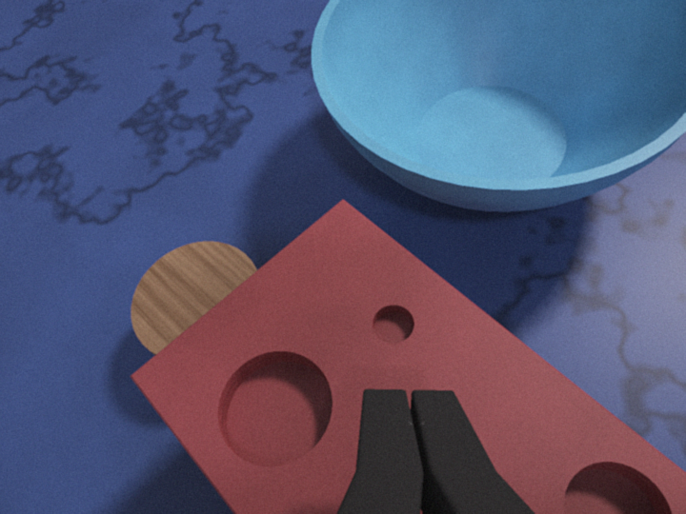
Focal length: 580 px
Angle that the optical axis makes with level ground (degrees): 58
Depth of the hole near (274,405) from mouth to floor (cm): 0.8
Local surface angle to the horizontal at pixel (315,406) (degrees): 0
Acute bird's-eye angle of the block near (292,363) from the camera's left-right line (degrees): 47
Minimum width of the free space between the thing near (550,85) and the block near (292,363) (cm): 2.0
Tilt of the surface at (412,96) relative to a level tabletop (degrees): 47
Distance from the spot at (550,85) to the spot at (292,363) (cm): 17.2
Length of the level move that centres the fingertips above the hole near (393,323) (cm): 3.0
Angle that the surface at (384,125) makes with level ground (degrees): 50
